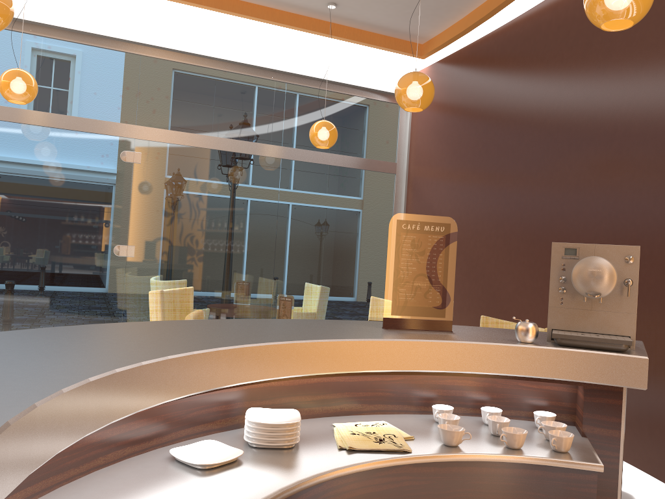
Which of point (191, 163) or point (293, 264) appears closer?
point (191, 163)

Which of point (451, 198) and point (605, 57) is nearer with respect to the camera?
point (605, 57)

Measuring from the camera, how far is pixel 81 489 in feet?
3.92

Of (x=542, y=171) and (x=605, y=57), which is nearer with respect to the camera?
(x=605, y=57)

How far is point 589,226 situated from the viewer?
4433 millimetres

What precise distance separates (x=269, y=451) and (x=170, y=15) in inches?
228

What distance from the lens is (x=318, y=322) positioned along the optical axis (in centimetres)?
211

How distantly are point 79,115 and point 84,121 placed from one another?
0.08m

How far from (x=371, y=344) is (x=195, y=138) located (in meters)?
5.15

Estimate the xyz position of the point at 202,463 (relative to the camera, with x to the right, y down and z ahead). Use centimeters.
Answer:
(-30, 50, 133)

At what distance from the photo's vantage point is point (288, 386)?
1.79 m

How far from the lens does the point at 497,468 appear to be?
5.29 ft

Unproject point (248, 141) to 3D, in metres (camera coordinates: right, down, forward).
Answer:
(-0.97, -1.24, 6.62)

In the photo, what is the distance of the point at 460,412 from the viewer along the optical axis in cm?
200

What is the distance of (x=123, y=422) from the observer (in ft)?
4.49

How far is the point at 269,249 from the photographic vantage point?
6733mm

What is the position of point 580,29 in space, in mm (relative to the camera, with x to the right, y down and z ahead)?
(2025, -1797, 4707)

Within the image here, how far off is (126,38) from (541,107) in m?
4.22

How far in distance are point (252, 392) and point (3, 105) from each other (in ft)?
17.3

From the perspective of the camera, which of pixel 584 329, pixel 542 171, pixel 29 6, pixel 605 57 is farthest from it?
pixel 29 6

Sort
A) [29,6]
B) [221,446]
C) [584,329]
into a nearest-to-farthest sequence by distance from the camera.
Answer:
[221,446] < [584,329] < [29,6]

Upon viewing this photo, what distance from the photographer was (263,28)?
21.1 ft

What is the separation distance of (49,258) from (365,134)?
388 centimetres
